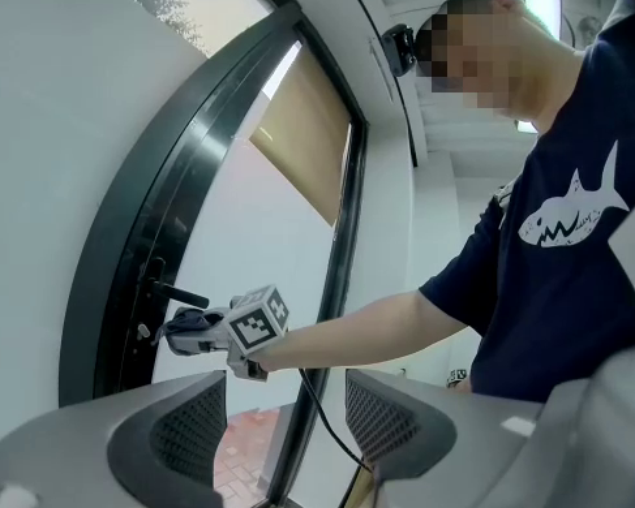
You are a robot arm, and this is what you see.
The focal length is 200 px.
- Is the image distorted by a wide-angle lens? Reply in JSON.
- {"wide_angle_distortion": true}
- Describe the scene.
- A person in a dark T-shirt with a white shark print reaches toward the handle of a glass door. A device with a cube of black-and-white markers is on their wrist, and two dark textured gripper pads are visible in the foreground. Red paving can be seen through the glass.
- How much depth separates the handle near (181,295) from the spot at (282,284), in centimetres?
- 36.2 cm.
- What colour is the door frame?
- The door frame is black.
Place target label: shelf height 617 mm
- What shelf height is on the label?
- The label gives a shelf height of 617 mm.
